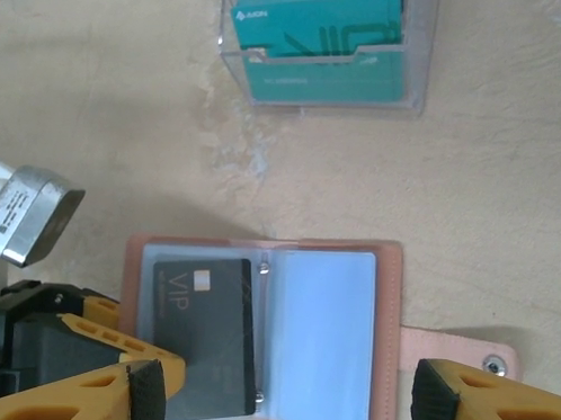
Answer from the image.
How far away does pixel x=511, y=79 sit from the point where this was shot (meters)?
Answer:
0.221 meters
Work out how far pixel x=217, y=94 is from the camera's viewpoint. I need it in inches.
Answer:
11.7 inches
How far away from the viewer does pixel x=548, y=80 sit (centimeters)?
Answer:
21.3 centimeters
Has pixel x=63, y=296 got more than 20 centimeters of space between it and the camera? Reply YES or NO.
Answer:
YES
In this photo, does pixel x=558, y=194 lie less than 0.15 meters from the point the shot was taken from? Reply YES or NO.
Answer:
NO
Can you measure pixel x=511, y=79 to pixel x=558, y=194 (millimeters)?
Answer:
62 millimeters
